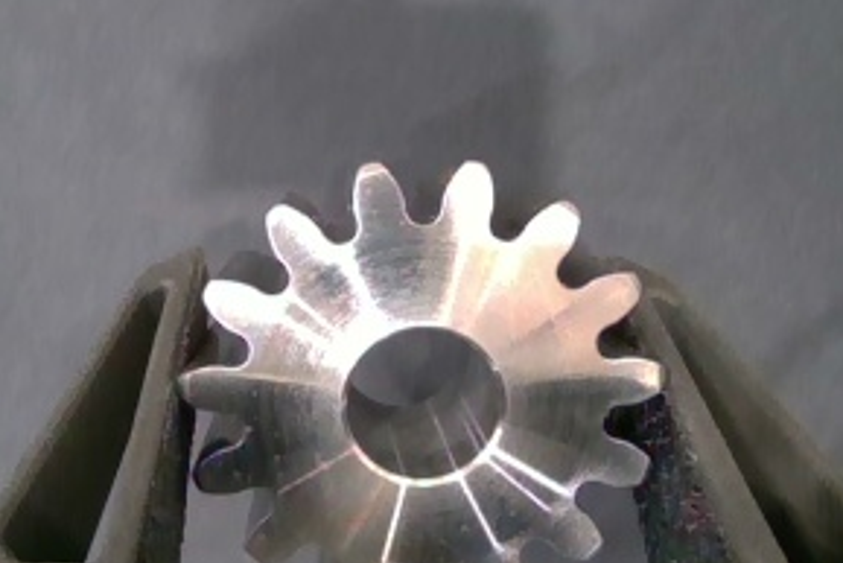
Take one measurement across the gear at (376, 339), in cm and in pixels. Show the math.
Real span ≈ 4.7 cm
Opposite edges: (269, 217), (566, 555)
Span in the image = √((566 − 269)² + (555 − 217)²) = 450 px
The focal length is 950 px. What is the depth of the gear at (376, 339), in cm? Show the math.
Depth = focal length × real span / span in the image = 950 × 4.7 / 450 = 9.9 cm
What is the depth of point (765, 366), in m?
0.172
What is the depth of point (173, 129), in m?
0.164
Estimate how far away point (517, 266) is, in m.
0.096
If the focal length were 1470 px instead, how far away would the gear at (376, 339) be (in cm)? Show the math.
Depth = focal length × real span / span in the image = 1470 × 4.7 / 450 = 15.4 cm
